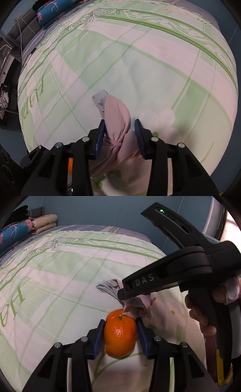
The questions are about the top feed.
Q: Quick sanity check: the knotted pink bag seen at (116, 125) more than 17 centimeters out from the camera? (Y/N)
A: N
Q: Range to point (183, 89)?
A: The z-distance from the camera to point (183, 89) is 11.5 centimeters.
Q: In this picture, how far from the camera is point (101, 79)?
A: Measured from the camera, point (101, 79) is 16.0 centimeters away.
Q: Compute the depth of point (123, 85) in camera coordinates.
A: The camera is separated from point (123, 85) by 14.7 centimeters.
Q: How far does point (101, 79) sit from the knotted pink bag seen at (116, 125)?
A: A string stretched from the knotted pink bag seen at (116, 125) to point (101, 79) would measure 9.0 centimeters.
Q: what depth is point (158, 48) at
A: From the look of it, point (158, 48) is 15.0 centimeters from the camera.
